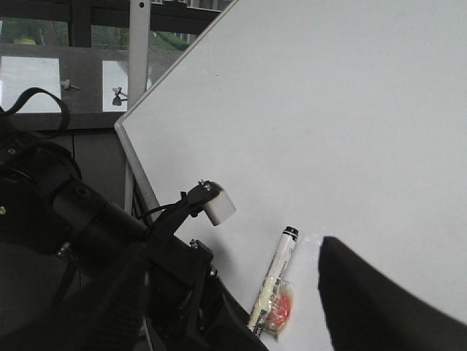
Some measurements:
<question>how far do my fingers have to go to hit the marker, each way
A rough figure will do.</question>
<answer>25 mm to the right, 167 mm down, 166 mm forward</answer>
